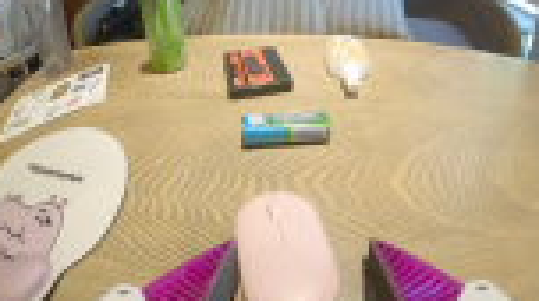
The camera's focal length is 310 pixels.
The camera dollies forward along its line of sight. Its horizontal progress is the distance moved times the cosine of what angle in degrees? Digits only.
40
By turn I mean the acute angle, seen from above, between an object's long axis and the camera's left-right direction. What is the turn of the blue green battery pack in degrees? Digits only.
1
